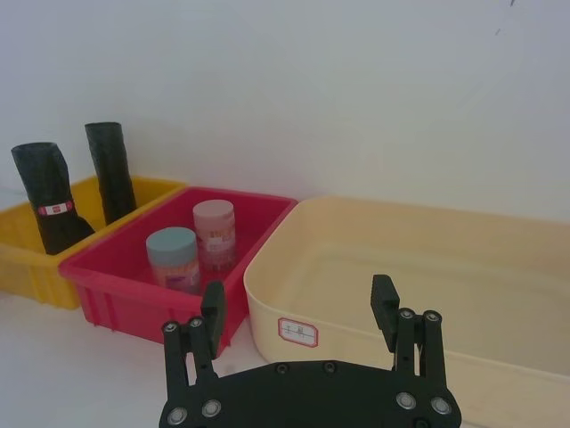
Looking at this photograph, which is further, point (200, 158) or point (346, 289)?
point (200, 158)

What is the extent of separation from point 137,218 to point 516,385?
40.4 cm

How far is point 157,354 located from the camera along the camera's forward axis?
33.1 centimetres

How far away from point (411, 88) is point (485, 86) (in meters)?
0.078

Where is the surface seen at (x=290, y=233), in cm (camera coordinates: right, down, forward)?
(0.5, 2.3, 42.7)

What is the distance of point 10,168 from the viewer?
2.226 ft

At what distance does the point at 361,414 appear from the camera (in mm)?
99

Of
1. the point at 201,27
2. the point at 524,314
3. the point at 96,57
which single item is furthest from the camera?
the point at 96,57

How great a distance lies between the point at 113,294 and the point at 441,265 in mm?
380

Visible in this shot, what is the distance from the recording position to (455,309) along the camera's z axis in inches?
15.02

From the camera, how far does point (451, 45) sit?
0.372 m

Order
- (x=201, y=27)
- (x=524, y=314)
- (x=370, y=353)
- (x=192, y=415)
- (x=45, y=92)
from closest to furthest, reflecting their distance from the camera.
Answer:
(x=192, y=415), (x=370, y=353), (x=524, y=314), (x=201, y=27), (x=45, y=92)

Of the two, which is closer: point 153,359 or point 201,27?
point 153,359

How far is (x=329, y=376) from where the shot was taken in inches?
4.38

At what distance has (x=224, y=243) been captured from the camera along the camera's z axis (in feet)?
1.403

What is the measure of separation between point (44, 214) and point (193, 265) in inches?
7.64

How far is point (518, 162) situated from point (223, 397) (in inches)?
16.75

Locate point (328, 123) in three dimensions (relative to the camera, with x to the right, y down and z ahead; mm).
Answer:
(54, -116, 450)

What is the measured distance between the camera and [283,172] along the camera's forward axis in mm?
495

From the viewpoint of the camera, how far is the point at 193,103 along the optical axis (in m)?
0.496

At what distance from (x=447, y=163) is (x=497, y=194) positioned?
7.0 centimetres

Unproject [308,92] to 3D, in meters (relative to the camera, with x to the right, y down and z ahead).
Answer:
(0.028, -0.154, 0.441)

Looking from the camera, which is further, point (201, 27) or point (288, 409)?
point (201, 27)
